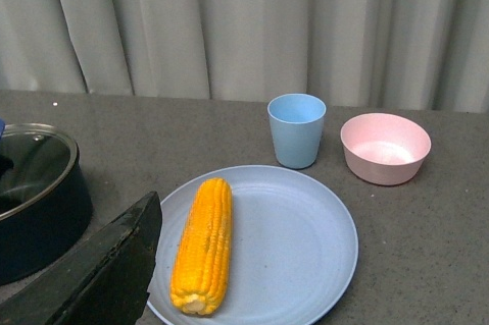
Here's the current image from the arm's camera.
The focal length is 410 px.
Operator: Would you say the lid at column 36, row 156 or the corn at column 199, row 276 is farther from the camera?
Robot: The lid
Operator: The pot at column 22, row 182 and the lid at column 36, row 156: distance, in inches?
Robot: 1.6 in
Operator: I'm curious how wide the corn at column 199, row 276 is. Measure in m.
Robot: 0.049 m
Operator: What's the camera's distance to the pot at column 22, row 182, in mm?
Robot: 507 mm
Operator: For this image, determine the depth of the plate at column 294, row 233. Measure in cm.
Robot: 45.5 cm
